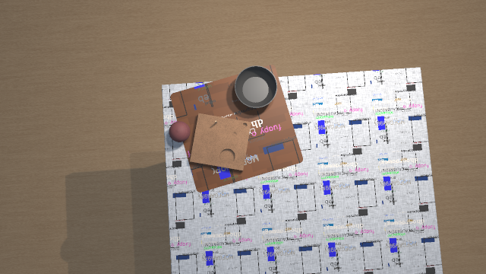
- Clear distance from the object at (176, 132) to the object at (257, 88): 0.180 m
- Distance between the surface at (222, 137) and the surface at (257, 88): 0.196 m
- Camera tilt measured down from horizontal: 86 degrees
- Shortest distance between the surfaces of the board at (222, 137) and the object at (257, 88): 0.047 m
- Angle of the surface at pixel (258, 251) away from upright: 90 degrees
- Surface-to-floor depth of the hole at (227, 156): 0.010 m
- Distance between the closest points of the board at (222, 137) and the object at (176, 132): 0.015 m
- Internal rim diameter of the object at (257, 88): 0.130 m
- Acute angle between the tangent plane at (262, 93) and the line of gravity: 89 degrees
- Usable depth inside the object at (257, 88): 0.045 m
